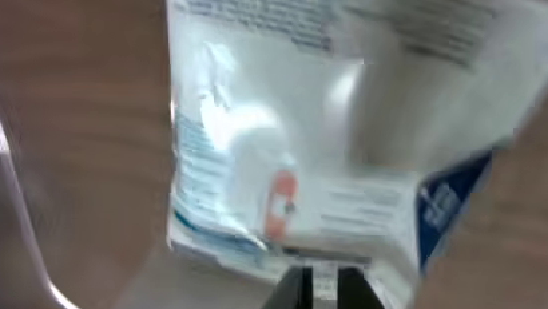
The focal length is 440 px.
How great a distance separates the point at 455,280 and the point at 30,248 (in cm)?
22.3

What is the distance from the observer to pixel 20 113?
0.196 metres

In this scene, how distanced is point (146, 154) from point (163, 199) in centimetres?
2.4

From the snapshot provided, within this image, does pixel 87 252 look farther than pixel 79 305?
No

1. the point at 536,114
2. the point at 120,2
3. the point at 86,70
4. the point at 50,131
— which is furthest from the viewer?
the point at 50,131

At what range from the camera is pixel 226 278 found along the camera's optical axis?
0.220 metres

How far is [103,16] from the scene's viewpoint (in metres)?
0.156

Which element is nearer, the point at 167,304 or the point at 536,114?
the point at 536,114

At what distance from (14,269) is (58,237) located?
5.6cm

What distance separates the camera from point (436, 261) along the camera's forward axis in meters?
0.175

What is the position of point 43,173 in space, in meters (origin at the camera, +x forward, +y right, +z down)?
(0.214, -0.107, 0.008)

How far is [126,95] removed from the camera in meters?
0.173

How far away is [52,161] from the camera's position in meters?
0.208

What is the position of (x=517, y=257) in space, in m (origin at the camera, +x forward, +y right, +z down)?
(0.162, 0.095, 0.040)

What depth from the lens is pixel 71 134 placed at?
0.194 meters

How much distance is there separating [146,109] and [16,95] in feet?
0.198

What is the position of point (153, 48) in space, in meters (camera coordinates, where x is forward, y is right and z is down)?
(0.158, -0.043, -0.038)

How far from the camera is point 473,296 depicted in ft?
0.592

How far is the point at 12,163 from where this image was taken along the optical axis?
21.7 centimetres

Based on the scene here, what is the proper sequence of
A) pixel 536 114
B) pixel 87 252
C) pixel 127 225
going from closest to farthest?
pixel 536 114
pixel 127 225
pixel 87 252

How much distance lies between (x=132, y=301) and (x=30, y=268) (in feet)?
0.211

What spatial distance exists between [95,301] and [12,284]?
58 mm

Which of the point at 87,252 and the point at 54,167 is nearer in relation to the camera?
the point at 54,167
